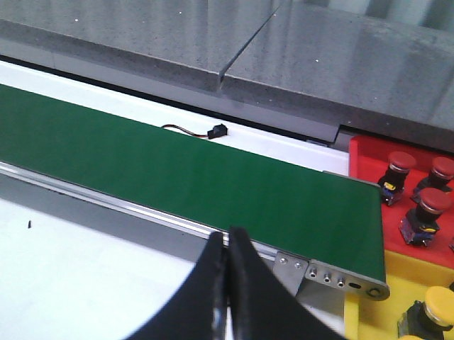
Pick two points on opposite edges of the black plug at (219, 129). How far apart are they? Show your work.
Real span ≈ 3.7 cm
Opposite edges: (207, 133), (227, 128)
Span in the image = sqrt((227 - 207)^2 + (133 - 128)^2) = 21 px
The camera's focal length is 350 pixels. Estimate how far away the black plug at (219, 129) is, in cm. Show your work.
Distance from the camera = focal length * real span / span in the image = 350 * 3.7 / 21 = 61.7 cm
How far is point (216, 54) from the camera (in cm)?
68.0
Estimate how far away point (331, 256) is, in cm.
36.5
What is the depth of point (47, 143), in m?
0.456
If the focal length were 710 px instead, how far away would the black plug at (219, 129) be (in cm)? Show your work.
Distance from the camera = focal length * real span / span in the image = 710 * 3.7 / 21 = 125.1 cm
